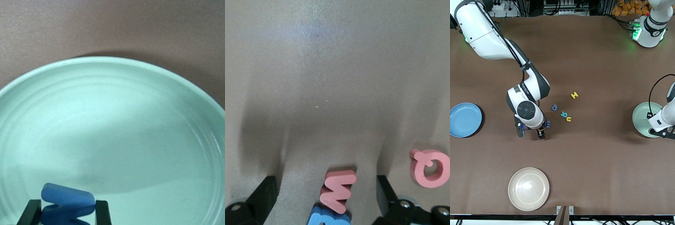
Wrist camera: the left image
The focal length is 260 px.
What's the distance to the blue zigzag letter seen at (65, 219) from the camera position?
The blue zigzag letter seen at (65, 219) appears at a camera distance of 145 mm.

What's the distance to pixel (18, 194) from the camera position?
Pixel (18, 194) appears at a camera distance of 203 mm.

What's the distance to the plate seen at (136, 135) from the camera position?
The plate seen at (136, 135) appears at a camera distance of 186 mm.

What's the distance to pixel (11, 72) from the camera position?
Pixel (11, 72) appears at a camera distance of 178 mm.

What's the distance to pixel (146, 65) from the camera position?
Pixel (146, 65) appears at a camera distance of 148 mm.

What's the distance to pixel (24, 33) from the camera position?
Pixel (24, 33) appears at a camera distance of 170 mm.

